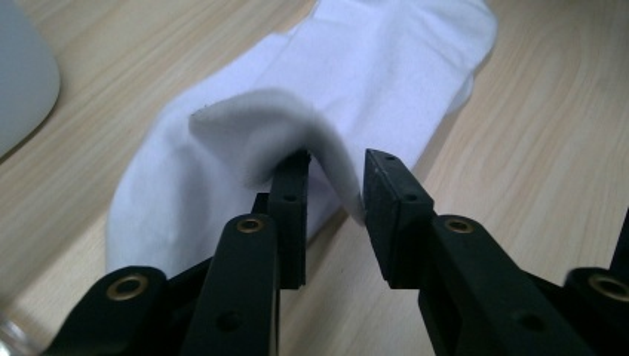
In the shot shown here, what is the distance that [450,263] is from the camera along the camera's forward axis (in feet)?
0.206

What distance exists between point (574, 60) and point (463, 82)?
0.245ft

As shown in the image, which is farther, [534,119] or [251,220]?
[534,119]

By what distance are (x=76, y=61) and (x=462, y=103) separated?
0.180 meters

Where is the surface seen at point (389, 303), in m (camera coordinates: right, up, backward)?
(0.029, -0.048, -0.124)

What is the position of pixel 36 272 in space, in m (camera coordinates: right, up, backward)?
(-0.098, -0.033, -0.112)

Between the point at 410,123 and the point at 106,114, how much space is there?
134 mm

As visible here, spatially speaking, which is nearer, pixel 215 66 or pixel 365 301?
pixel 365 301

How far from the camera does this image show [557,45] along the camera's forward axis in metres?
0.183

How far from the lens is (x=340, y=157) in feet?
0.340

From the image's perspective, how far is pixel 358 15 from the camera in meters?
0.164

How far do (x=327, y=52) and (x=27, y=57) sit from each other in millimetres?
116

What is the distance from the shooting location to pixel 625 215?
15.1 centimetres

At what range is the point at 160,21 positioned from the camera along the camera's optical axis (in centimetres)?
15.4

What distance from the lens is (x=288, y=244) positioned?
0.257 feet

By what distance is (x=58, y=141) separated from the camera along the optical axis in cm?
12.8

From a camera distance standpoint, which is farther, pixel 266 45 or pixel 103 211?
pixel 266 45
